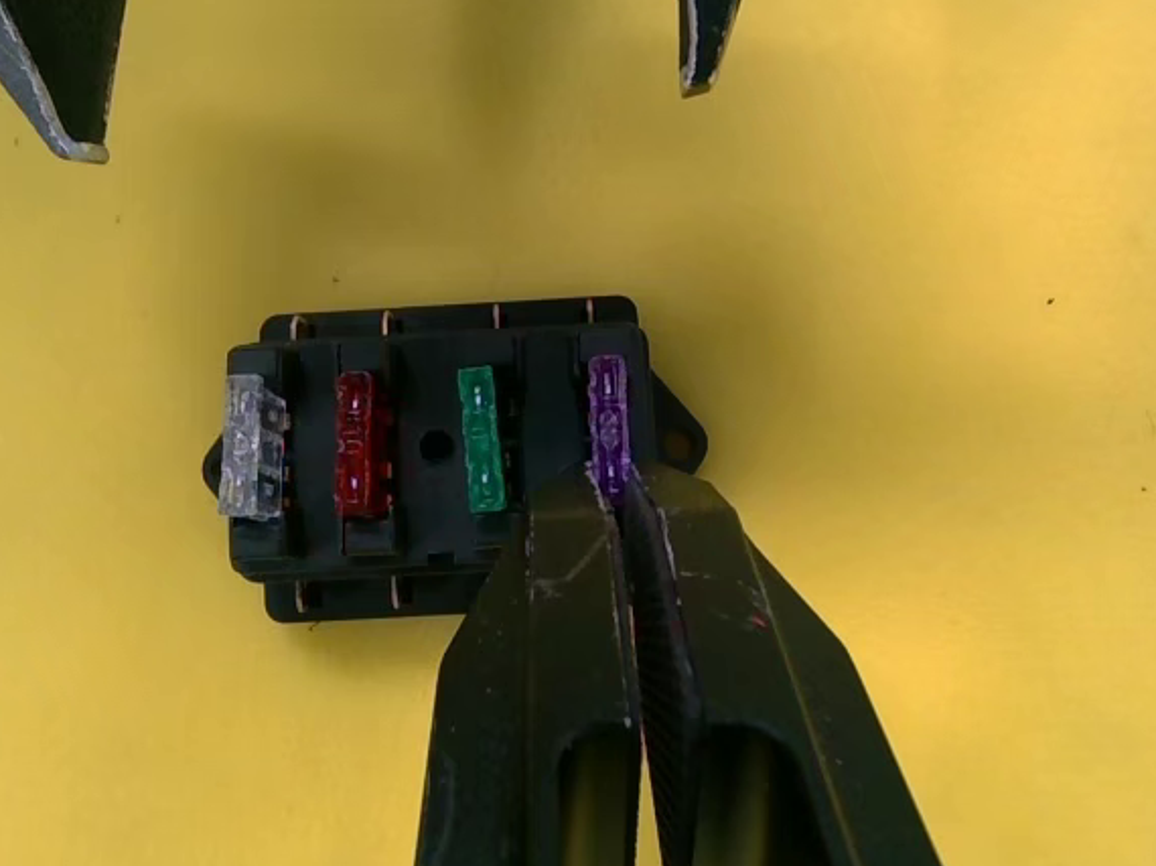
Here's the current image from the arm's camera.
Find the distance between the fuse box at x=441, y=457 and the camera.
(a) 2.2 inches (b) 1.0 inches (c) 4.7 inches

c

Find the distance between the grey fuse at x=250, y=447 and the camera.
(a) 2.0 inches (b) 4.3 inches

b

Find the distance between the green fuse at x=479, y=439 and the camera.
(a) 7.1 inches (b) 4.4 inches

b

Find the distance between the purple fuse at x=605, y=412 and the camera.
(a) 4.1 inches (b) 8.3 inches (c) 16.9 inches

a

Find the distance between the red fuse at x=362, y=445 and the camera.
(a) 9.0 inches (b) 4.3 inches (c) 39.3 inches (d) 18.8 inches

b

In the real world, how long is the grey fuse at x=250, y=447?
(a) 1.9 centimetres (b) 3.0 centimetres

a

